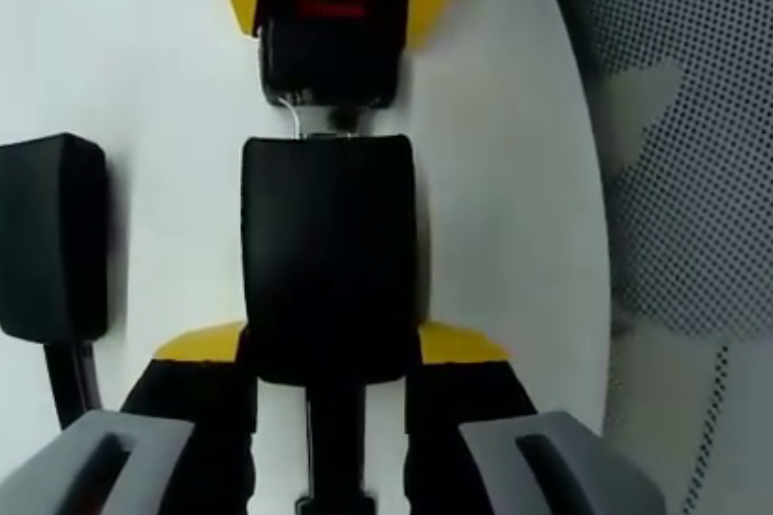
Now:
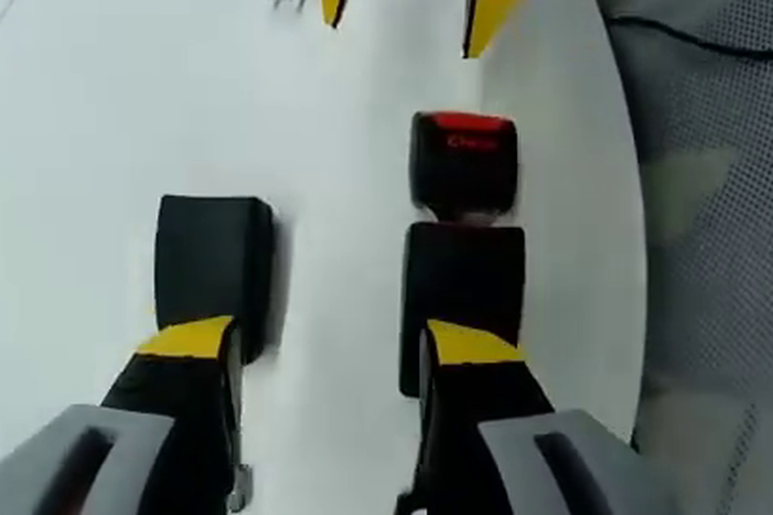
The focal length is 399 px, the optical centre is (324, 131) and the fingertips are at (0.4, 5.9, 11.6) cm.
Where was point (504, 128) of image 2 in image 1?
out of view
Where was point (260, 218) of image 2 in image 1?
[78, 155]
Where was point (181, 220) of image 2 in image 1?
[1, 171]
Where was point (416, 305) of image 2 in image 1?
[259, 232]
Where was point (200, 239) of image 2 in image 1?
[20, 188]
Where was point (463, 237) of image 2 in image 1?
[323, 152]
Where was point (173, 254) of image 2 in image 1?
out of view
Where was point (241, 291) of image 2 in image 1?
[59, 241]
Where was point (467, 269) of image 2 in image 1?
[331, 191]
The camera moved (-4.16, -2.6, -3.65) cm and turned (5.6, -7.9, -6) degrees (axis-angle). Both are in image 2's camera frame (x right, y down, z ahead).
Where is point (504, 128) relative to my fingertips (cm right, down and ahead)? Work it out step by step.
Same point in image 1: out of view, so can't triangulate
Depth ≈ 16.4 cm
Right of the camera ≈ 8.0 cm
Down from the camera ≈ -0.1 cm
Offset = (right, down, depth) - fingertips = (8.0, -0.1, 16.4) - (0.4, 5.9, 11.6) = (7.6, -6.0, 4.8) cm
If I closed now, would that point be between the fingertips? no
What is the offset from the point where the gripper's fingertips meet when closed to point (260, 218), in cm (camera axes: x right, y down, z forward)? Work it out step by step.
Same point in image 1: (78, 155)
Lens distortion: too large to triangulate
Depth ≈ 16.6 cm
Right of the camera = (x - centre x) × depth / focal length = (260 - 324) × 16.6 / 399 = -2.7 cm
Down from the camera = (y - centre y) × depth / focal length = (218 - 131) × 16.6 / 399 = 3.6 cm
Offset = (right, down, depth) - fingertips = (-2.7, 3.6, 16.6) - (0.4, 5.9, 11.6) = (-3.1, -2.3, 5.0) cm
If I closed now, would that point be between the fingertips? no
